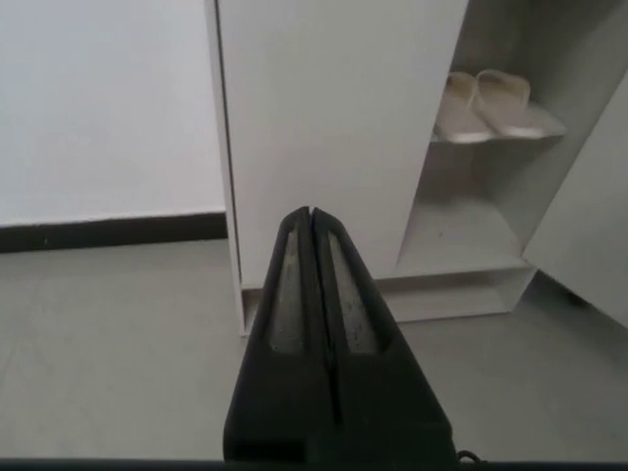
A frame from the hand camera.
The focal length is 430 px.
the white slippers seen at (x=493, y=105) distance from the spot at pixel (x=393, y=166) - 0.221 m
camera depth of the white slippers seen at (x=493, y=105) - 0.628 m
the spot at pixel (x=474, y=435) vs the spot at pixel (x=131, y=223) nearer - the spot at pixel (x=474, y=435)
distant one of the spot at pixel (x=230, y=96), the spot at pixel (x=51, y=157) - the spot at pixel (x=51, y=157)
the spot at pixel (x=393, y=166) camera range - 0.515 m
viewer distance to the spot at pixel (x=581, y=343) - 0.754 m
